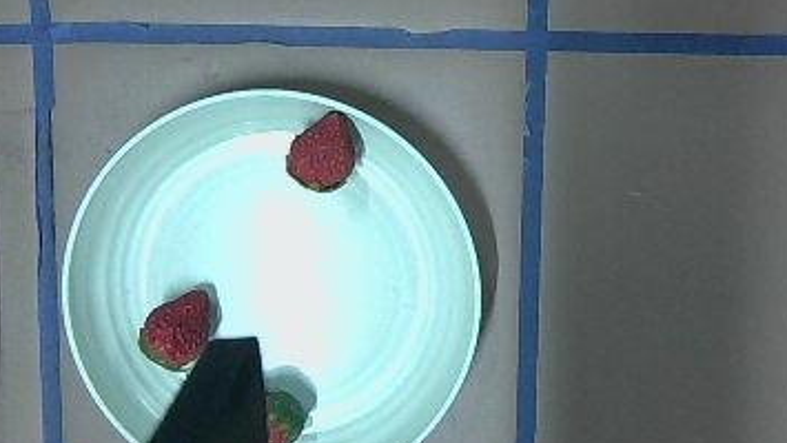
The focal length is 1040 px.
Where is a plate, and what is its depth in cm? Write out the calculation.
Pixel: (355, 280)
Endpoints: (78, 211), (468, 363)
Size in pixels = √((468 − 78)² + (363 − 211)²) = 419 px
Physical size ≈ 19.7 cm
Depth = focal length × physical size / size in pixels = 1040 × 19.7 / 419 = 48.9 cm
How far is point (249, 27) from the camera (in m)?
0.49
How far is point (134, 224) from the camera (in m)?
0.50
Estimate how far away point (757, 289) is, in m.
0.51
